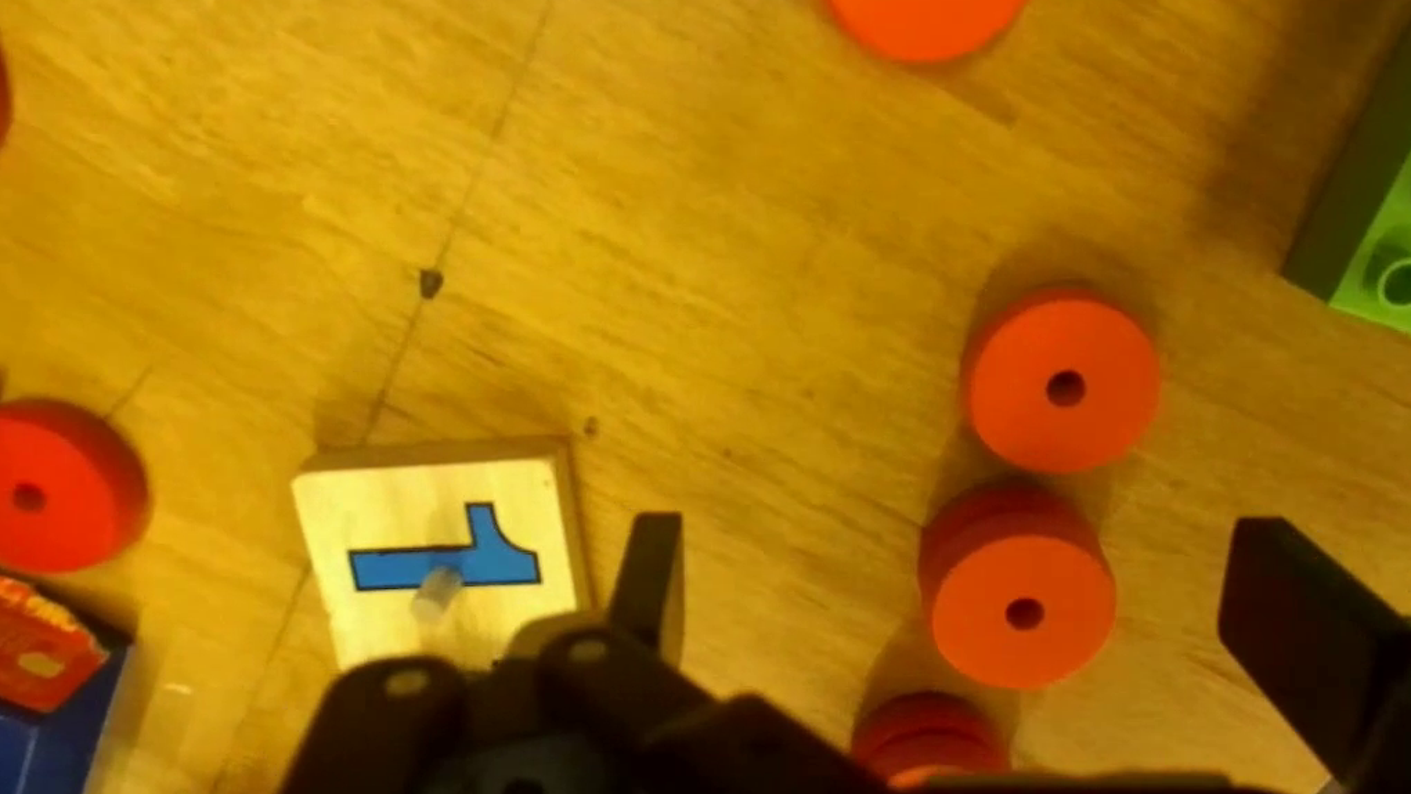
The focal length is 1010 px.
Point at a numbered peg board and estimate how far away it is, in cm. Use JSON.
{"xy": [422, 509], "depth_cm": 20.3}
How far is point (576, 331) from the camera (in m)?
0.200
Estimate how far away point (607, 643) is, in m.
0.116
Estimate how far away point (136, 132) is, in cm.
18.9
